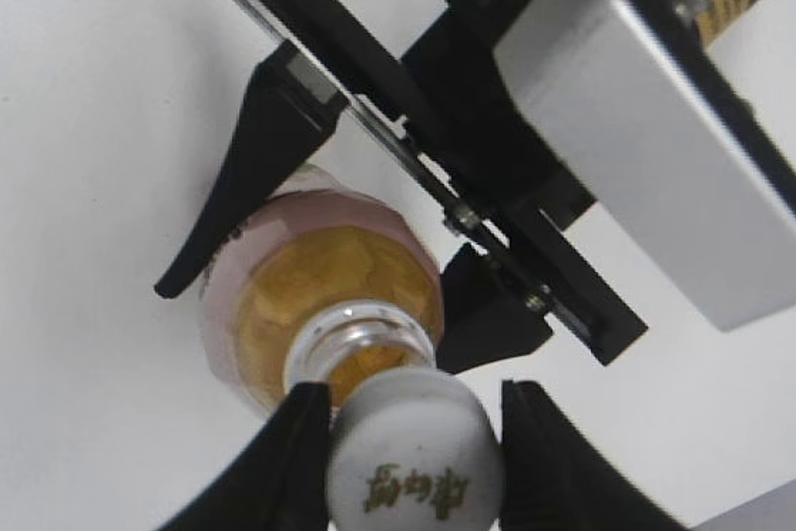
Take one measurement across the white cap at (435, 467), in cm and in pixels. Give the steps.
Physical span ≈ 2.6 cm
Edge pixels: (329, 467), (501, 467)
Span in the image = 501 - 329 = 172 px
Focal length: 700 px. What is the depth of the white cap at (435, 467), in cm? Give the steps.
Distance = focal length × physical span / span in the image = 700 × 2.6 / 172 = 10.6 cm
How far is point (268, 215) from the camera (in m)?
0.172
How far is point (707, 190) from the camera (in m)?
0.113
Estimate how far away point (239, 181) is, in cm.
17.0
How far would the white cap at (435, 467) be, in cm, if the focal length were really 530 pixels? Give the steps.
Distance = focal length × physical span / span in the image = 530 × 2.6 / 172 = 8.0 cm
